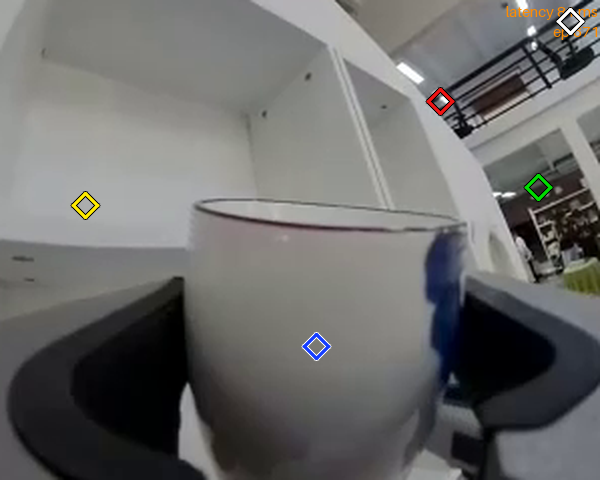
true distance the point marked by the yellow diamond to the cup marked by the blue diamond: 0.42 m
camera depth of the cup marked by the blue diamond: 0.06 m
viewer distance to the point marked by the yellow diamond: 0.36 m
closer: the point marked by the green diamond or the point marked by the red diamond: The point marked by the red diamond
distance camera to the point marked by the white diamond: 2.85 m
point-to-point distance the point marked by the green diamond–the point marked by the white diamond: 4.11 m
